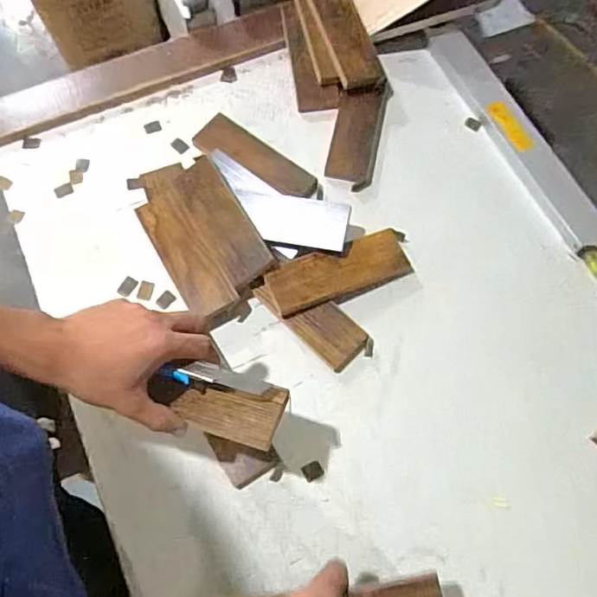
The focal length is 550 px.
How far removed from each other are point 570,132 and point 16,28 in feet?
6.678

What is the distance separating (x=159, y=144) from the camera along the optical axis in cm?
78.6

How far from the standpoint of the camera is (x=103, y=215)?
732 mm

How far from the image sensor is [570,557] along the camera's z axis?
0.573 m

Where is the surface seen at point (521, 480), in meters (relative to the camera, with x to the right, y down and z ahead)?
(0.246, 0.201, 0.611)

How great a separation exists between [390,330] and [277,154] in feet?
0.934

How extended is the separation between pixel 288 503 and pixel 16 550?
0.915 ft

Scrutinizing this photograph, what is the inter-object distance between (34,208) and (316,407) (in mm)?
462

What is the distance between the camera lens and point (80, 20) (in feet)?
5.572

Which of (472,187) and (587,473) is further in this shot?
(472,187)

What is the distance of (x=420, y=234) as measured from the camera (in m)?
0.739

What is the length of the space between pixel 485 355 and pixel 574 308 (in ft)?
0.428

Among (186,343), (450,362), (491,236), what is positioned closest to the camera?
(186,343)

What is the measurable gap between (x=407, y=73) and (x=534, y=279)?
0.361 m

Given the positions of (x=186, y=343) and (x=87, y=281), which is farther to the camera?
(x=87, y=281)

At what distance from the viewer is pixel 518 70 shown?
6.384 feet

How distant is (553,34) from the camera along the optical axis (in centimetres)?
186.3

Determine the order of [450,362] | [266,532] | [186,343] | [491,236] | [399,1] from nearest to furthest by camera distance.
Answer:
[186,343] → [266,532] → [450,362] → [491,236] → [399,1]

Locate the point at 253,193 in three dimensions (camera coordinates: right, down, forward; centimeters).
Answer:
(-5.9, -13.6, 71.7)

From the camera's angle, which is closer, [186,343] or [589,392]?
[186,343]

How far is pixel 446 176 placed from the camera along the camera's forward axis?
0.778 m

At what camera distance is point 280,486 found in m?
0.612

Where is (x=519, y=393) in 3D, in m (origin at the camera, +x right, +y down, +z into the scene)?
(0.257, 0.110, 0.643)
